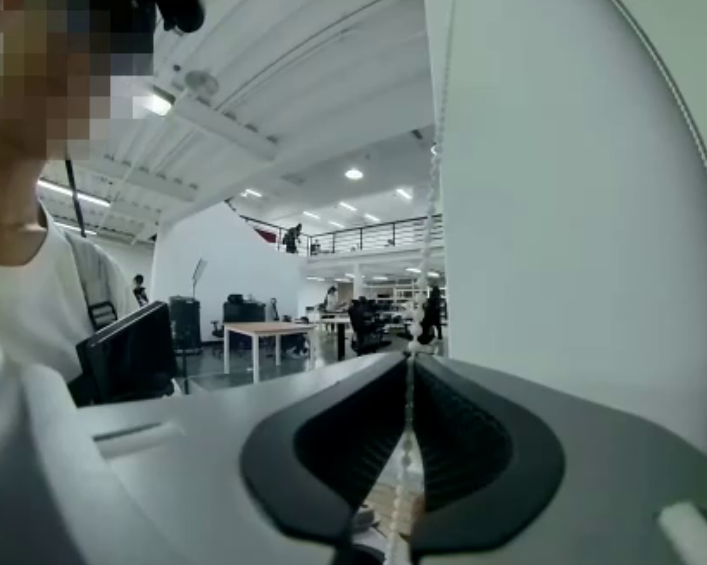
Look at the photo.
> Which object lies further away from the lens, the spot at pixel (202, 309) or the spot at pixel (269, 7)? Answer in JSON.
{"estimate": "spot at pixel (202, 309)"}
> Judging from the image, how far is the spot at pixel (381, 112) from the spot at pixel (256, 85) (meters)? Answer in JSON.
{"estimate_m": 0.92}
> depth from camera for the spot at pixel (278, 126)
Give it in meters. Answer in JSON.
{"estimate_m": 1.99}
> camera to the spot at pixel (256, 85) distance pls
Give it in meters. Answer in JSON.
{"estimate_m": 1.49}
> Is the spot at pixel (381, 112) nearer to the camera than the spot at pixel (197, 345), or the other way round? Answer in JSON.
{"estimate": "spot at pixel (381, 112)"}
